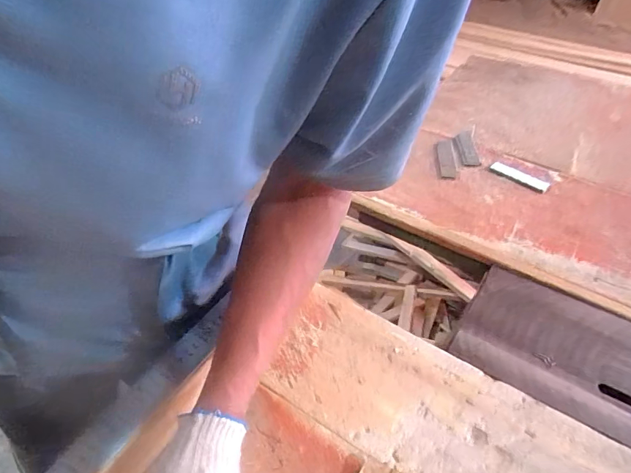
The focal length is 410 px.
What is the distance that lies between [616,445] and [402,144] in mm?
348

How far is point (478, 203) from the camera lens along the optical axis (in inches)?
25.23

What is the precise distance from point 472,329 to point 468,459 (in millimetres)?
148

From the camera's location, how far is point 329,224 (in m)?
0.375

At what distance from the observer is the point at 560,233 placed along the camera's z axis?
2.022 ft

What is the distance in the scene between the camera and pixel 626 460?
1.267ft

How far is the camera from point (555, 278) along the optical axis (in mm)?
537

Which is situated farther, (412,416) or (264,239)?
(412,416)

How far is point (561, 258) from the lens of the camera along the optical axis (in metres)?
0.564

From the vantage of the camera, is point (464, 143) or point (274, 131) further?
point (464, 143)

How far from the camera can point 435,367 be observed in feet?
1.475

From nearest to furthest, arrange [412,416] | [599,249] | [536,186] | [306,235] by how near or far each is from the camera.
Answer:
[306,235]
[412,416]
[599,249]
[536,186]

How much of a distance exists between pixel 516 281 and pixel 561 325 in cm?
6.8

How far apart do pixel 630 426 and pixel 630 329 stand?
124 mm

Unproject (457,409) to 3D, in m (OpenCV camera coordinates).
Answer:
(0.142, 0.174, 0.415)

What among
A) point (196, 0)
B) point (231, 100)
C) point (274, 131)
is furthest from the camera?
point (274, 131)

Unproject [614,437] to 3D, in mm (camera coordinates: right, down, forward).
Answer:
(281, 191, 399)

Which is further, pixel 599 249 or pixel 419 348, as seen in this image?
pixel 599 249

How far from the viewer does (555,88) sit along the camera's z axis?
37.44 inches

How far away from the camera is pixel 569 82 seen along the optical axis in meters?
0.973

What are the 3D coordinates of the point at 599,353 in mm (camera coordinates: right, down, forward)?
(307, 129, 466)

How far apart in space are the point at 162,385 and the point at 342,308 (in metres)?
0.226

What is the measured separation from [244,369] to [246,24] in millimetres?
241
